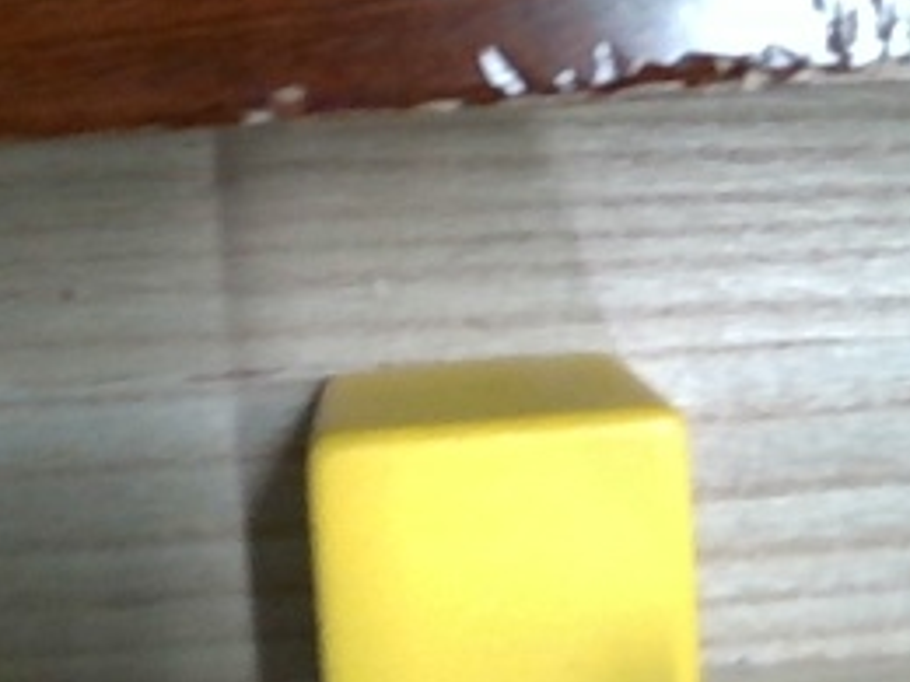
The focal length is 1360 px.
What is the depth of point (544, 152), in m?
0.228
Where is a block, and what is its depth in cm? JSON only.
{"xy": [505, 505], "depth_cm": 18.1}
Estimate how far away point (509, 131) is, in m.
0.228
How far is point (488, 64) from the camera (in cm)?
13.8
